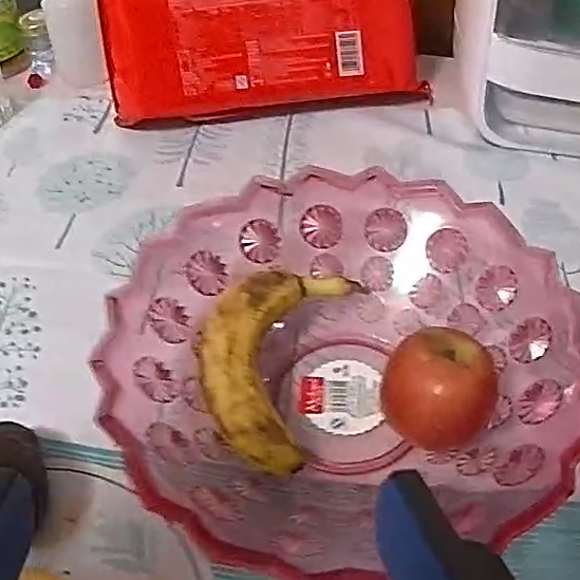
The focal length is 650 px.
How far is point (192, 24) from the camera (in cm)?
51.9
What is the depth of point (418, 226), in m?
0.41
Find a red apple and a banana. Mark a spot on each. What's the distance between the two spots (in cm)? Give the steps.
Red apple: at (438, 381), depth ≈ 31.4 cm
Banana: at (227, 348), depth ≈ 35.6 cm
Difference across the image ≈ 10.8 cm
Depth difference = 35.6 − 31.4 = 4.2 cm
Distance = √(difference across the image² + depth difference²) = √(10.8² + 4.2²) = 11.6 cm
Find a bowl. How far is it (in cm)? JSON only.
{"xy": [432, 257], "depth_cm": 40.1}
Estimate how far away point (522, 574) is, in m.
0.30
